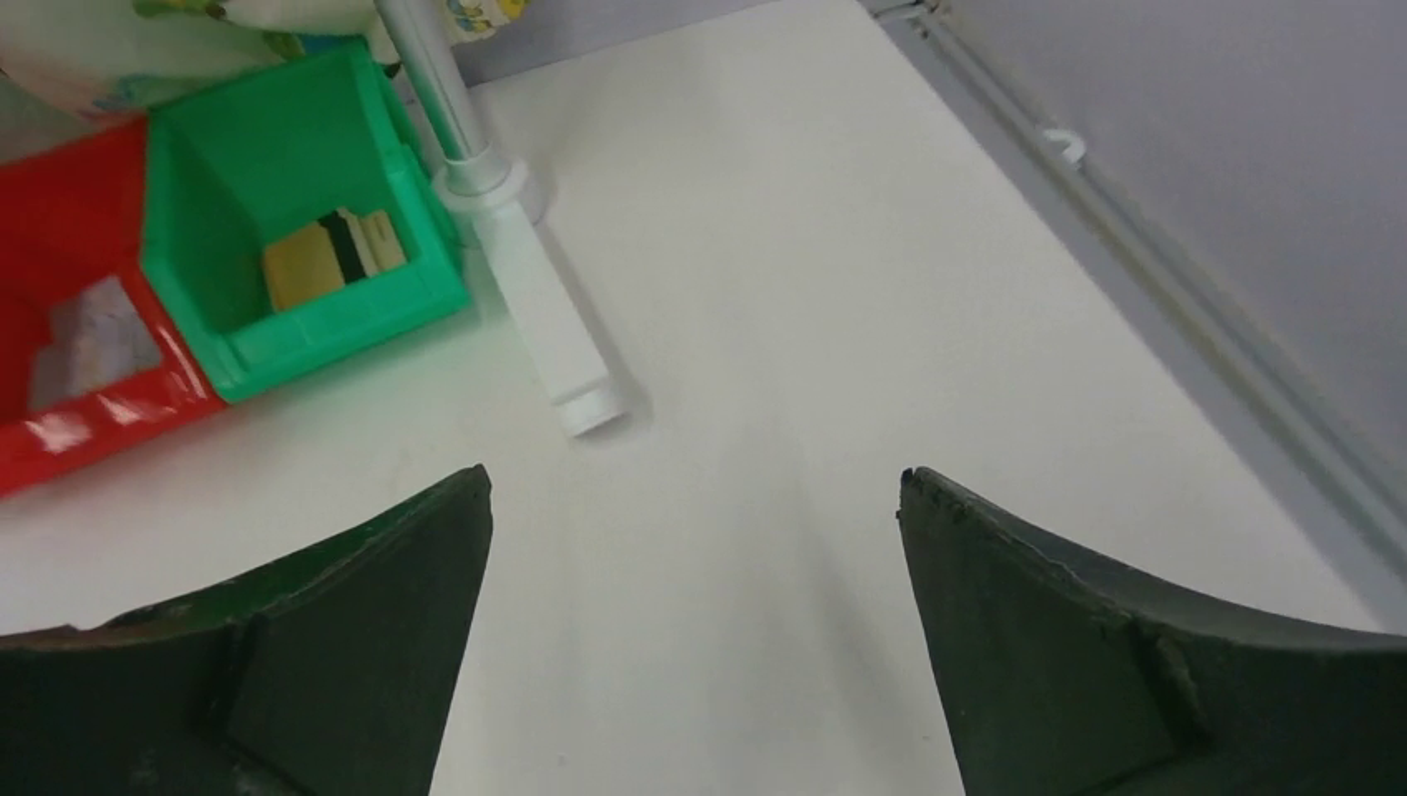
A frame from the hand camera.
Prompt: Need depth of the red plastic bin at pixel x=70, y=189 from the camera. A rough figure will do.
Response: 15 inches

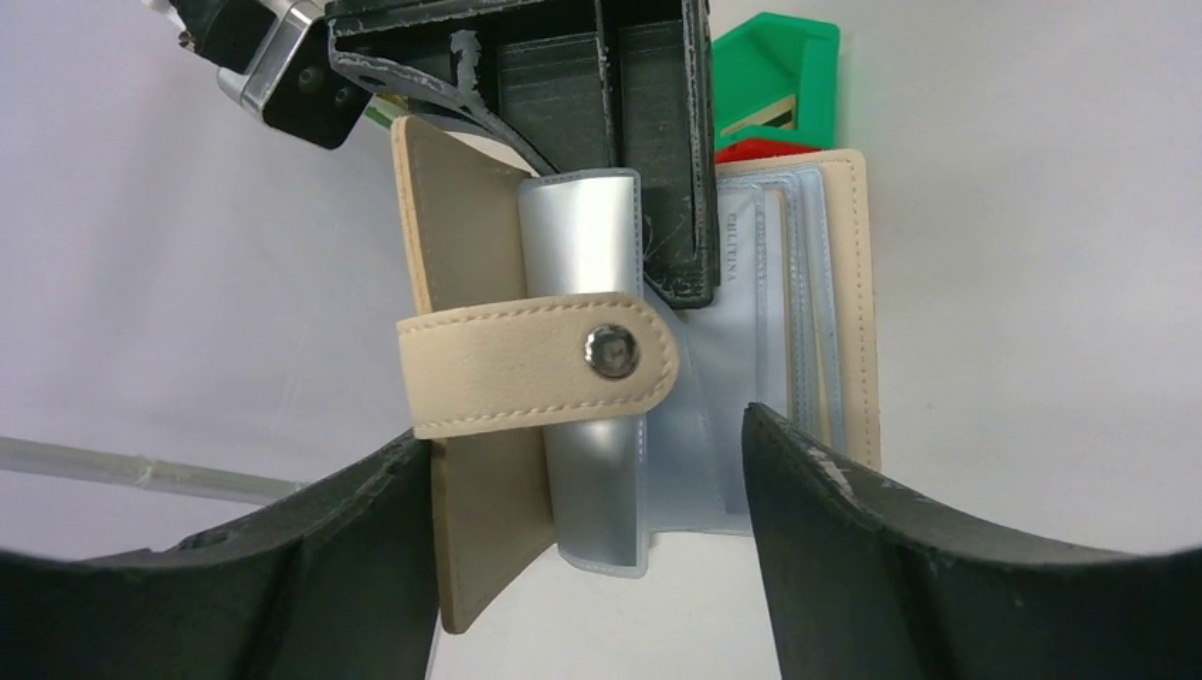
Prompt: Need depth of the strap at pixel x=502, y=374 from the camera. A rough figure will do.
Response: 4 inches

